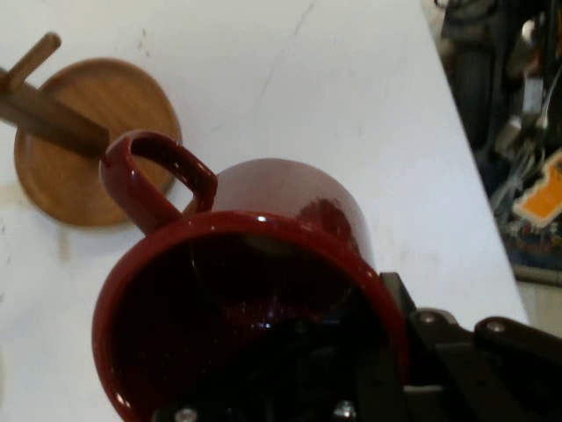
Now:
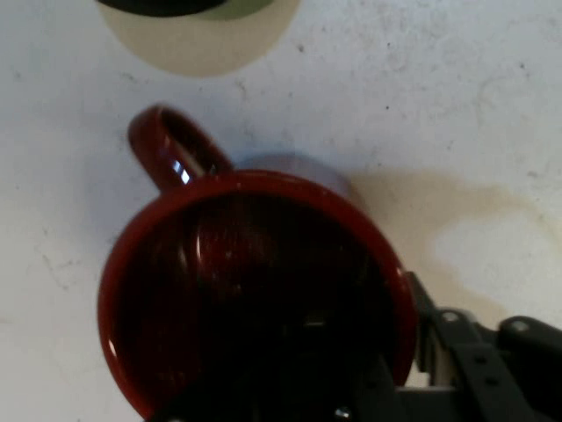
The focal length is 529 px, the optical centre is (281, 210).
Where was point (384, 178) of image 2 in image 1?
out of view
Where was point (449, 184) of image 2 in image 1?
out of view
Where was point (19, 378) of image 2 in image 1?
out of view
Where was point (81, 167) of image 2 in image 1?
out of view
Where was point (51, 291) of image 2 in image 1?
out of view
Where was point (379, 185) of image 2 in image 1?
out of view
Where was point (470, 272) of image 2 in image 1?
out of view
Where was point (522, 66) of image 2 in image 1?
out of view
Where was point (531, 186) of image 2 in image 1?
out of view
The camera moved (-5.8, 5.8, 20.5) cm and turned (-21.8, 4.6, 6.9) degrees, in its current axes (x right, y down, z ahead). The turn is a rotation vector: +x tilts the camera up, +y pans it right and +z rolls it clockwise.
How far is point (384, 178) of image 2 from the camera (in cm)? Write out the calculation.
Same point in image 1: out of view, so can't triangulate
Estimated depth ~ 23.7 cm
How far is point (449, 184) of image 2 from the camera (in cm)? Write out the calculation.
Same point in image 1: out of view, so can't triangulate
Estimated depth ~ 23.4 cm
